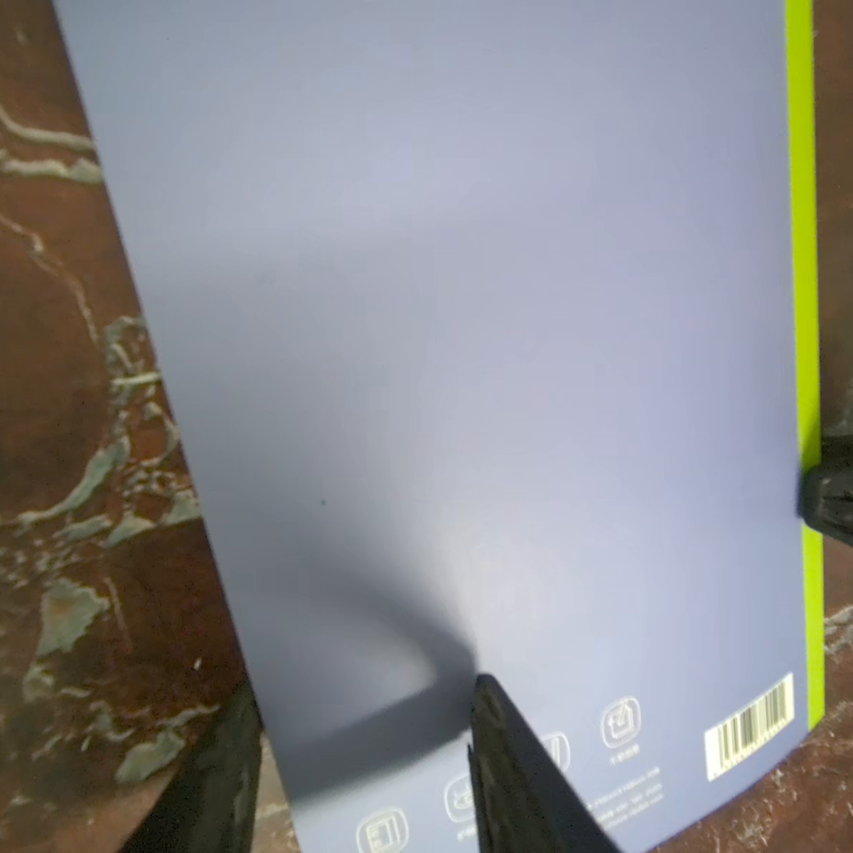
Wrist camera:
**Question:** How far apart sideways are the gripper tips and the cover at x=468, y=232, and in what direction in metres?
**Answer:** right: 0.019

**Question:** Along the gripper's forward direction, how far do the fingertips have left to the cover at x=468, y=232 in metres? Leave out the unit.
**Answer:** 0.029

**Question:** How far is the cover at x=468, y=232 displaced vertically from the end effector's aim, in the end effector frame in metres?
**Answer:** up: 0.078

